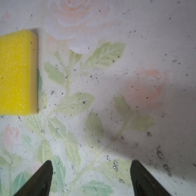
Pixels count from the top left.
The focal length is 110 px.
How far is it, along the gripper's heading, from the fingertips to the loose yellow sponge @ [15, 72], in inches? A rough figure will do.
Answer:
About 4 in.
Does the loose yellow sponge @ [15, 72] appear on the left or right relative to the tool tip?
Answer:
Left.
